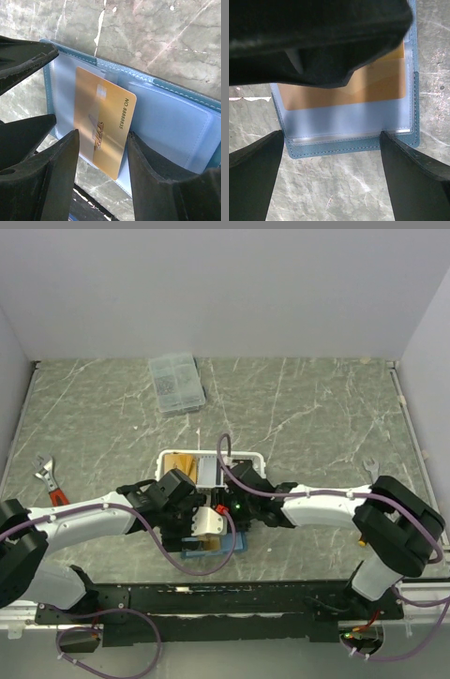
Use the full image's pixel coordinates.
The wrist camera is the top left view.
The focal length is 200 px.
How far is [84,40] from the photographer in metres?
0.147

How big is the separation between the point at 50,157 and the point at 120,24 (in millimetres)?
91

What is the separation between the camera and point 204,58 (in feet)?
0.351

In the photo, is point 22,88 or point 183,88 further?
point 22,88

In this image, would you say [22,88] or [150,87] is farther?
[22,88]

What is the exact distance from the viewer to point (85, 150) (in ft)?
0.604

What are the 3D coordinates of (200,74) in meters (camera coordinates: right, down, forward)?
(0.050, -0.020, 0.112)

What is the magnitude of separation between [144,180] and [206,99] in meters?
0.071

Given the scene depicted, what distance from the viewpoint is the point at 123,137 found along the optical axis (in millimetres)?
148

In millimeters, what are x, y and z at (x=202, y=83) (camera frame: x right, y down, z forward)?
(52, -15, 113)

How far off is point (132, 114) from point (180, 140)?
35mm

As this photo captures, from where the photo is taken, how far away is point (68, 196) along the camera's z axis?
0.105 metres

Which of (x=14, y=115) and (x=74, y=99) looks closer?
(x=74, y=99)

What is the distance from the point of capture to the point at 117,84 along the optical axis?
141 mm

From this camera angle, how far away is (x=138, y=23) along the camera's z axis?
120mm

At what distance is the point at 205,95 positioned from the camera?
11.3 cm

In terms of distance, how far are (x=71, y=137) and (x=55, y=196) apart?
0.047 meters
